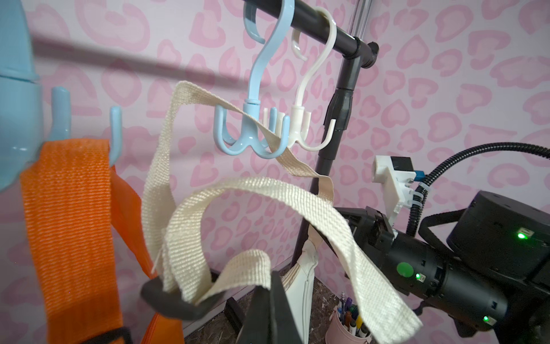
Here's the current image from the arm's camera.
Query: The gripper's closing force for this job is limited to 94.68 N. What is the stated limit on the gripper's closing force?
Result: 94.68 N
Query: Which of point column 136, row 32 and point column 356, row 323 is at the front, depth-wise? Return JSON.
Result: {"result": "point column 136, row 32"}
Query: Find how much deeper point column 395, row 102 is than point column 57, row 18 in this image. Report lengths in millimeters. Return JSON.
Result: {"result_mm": 327}
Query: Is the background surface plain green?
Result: No, it is not.
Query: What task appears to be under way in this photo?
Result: The robot appears to be handling a cream woven strap near the hanging hooks.
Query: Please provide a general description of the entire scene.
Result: Several plastic hooks, some light blue and some white, hang near a dark rail, with a cream woven strap looping in the foreground and an orange strap at the left. A black robotic arm with green lights and a ribbed black cable is visible at the right. The background is pink with a heart-shaped pattern.
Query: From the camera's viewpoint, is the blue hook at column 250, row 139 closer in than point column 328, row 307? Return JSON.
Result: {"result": true}
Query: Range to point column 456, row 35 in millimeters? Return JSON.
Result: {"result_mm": 455}
